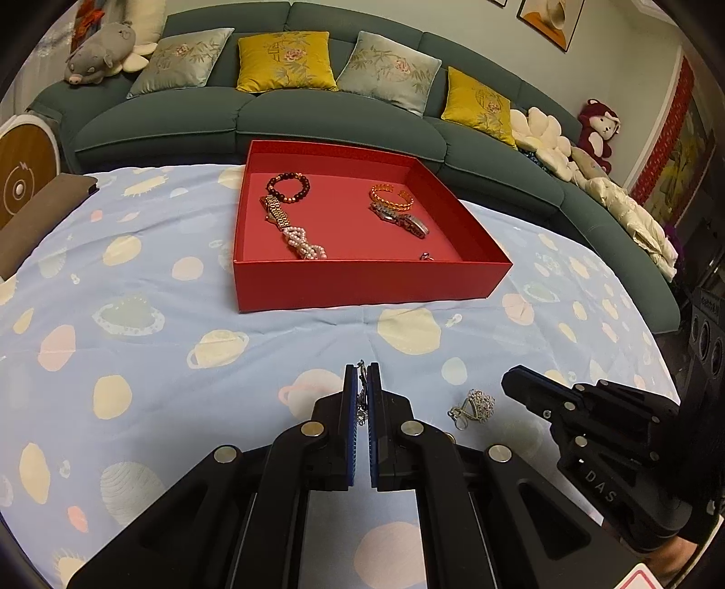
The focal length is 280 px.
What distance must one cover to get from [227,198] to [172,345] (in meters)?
0.191

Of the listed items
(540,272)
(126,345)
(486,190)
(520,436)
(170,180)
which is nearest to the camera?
(126,345)

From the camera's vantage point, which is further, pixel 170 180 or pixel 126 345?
pixel 170 180

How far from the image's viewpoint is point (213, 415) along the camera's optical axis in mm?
139

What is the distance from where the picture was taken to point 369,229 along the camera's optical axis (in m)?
0.299

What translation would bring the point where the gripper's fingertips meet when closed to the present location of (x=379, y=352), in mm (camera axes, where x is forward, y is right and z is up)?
(69, 11, 0)

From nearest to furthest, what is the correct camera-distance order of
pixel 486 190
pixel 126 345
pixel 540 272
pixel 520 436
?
pixel 126 345, pixel 520 436, pixel 540 272, pixel 486 190

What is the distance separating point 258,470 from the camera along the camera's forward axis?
2.69 inches

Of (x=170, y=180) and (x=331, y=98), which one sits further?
(x=331, y=98)

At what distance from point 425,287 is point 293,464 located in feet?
0.605

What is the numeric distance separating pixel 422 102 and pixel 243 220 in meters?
1.192

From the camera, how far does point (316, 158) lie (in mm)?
335

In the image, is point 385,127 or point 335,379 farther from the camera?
point 385,127

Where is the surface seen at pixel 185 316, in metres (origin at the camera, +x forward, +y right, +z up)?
(0.174, -0.130, -0.008)

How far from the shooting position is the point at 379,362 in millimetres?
195

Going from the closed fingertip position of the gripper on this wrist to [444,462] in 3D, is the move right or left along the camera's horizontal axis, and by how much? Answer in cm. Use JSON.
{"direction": "right", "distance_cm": 2.2}

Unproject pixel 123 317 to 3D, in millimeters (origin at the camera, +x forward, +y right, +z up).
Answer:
(154, -182, -10)

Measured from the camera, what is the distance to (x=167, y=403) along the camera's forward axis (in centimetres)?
13.2

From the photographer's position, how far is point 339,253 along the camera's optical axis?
0.854ft

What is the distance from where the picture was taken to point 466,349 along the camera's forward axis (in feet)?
0.729

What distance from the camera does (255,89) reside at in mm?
782

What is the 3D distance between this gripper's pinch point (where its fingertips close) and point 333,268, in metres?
0.079

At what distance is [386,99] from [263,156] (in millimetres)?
979

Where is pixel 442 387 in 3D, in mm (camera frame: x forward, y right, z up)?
(193, 57, -61)

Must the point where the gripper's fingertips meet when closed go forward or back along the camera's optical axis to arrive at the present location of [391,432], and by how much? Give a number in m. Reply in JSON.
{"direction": "back", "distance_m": 0.047}

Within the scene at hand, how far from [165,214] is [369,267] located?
0.229 metres

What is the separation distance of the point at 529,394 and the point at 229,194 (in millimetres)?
340
